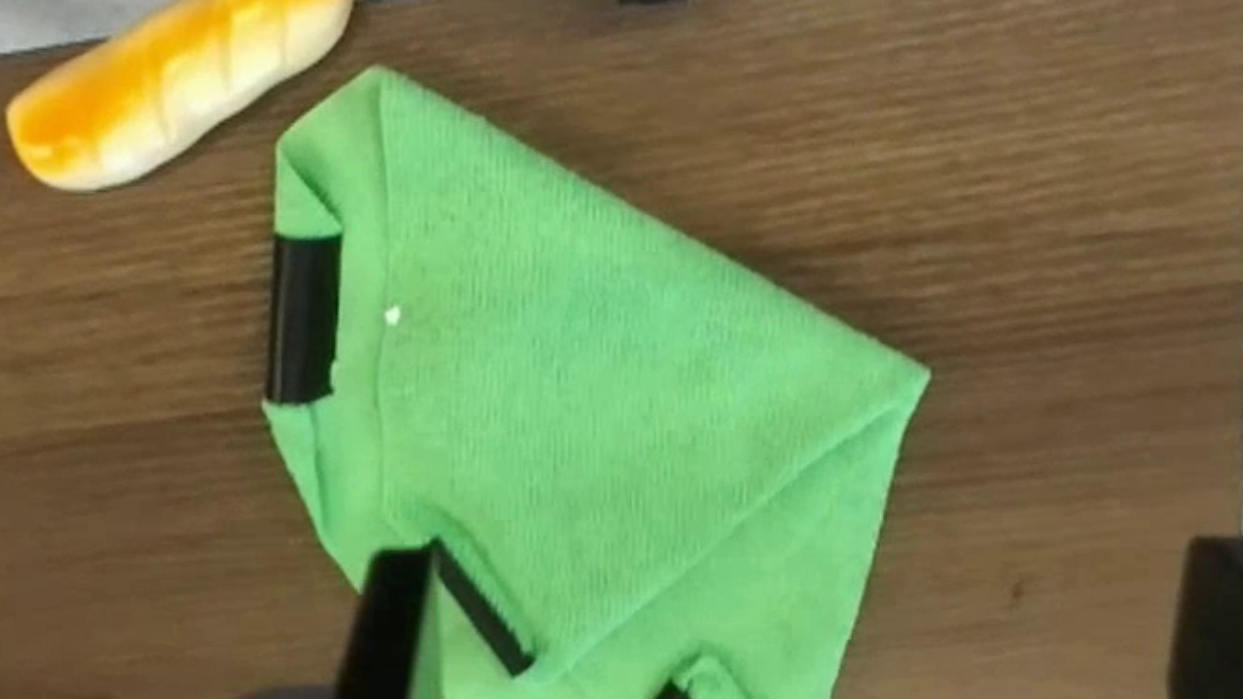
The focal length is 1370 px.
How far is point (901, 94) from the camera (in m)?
0.38
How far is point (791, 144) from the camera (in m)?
0.38
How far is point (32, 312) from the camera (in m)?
0.40
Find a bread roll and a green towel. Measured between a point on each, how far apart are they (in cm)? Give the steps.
Bread roll: at (123, 107), depth ≈ 36.6 cm
Green towel: at (595, 414), depth ≈ 39.7 cm
Offset across the image ≈ 15.0 cm
Depth offset = 39.7 − 36.6 = 3.1 cm
Straight-line distance = √(offset across the image² + depth offset²) = √(15.0² + 3.1²) = 15.3 cm
